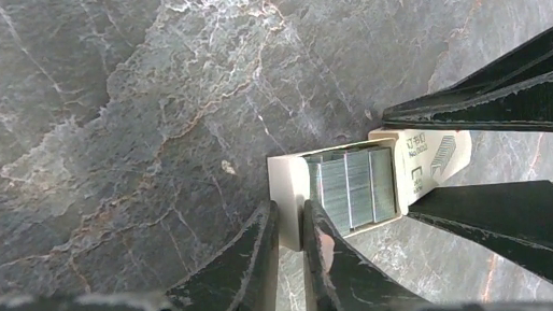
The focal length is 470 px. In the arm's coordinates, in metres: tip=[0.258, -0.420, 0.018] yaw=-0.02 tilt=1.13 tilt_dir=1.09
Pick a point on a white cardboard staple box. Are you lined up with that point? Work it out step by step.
White cardboard staple box: at (430, 153)
Spot straight below the gripper: (272, 211)
Offset right in the image ≈ 0.071 m
Offset up in the image ≈ 0.021 m
Image right, in the arm's axes = (cos(yaw), sin(yaw)) = (cos(-0.02), sin(-0.02)) = (1.000, -0.020)
Image up, in the arm's axes = (-sin(yaw), cos(yaw)) = (0.020, 1.000)
Move = offset right * image right + offset up * image up = 0.071 * (1.000, -0.020) + 0.021 * (0.020, 1.000) = (0.071, 0.020) m
Target = tip + move = (0.258, -0.420) + (0.071, 0.020) = (0.329, -0.400) m
Length of the move = sqrt(0.071^2 + 0.020^2) = 0.074 m
Lined up (within 0.02 m)? 0.074 >= 0.02, so no
